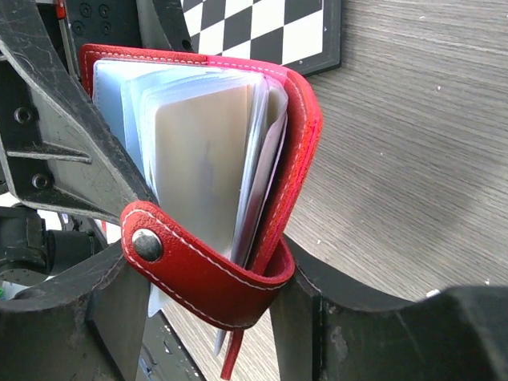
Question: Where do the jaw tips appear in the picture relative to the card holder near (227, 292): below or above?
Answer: Above.

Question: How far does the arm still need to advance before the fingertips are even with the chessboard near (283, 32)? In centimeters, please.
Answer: 21.0

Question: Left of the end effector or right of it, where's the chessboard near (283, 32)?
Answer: right

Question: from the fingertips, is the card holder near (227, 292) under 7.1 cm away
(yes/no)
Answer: Yes.

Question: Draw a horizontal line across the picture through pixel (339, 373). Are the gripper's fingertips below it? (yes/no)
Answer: No.

